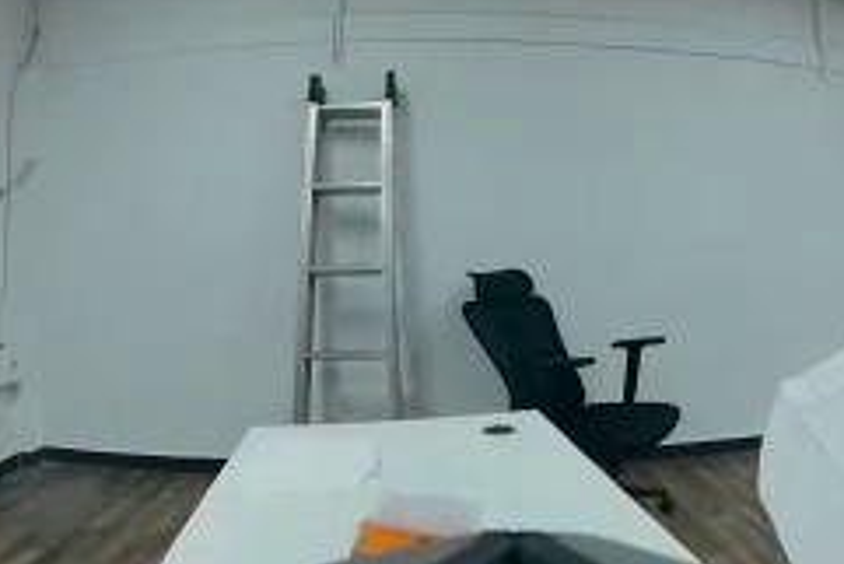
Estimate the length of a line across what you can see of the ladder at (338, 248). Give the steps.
Actual size ≈ 39.3 cm
Endpoints: (302, 248), (393, 248)
Apparent size = 393 − 302 = 91 px
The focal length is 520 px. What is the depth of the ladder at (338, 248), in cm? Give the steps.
Distance = focal length × actual size ÷ apparent size = 520 × 39.3 ÷ 91 = 224.6 cm
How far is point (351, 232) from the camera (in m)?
2.180
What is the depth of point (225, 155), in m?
2.072
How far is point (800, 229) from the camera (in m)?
2.374
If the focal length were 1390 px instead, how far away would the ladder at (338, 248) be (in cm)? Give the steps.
Distance = focal length × actual size ÷ apparent size = 1390 × 39.3 ÷ 91 = 600.3 cm
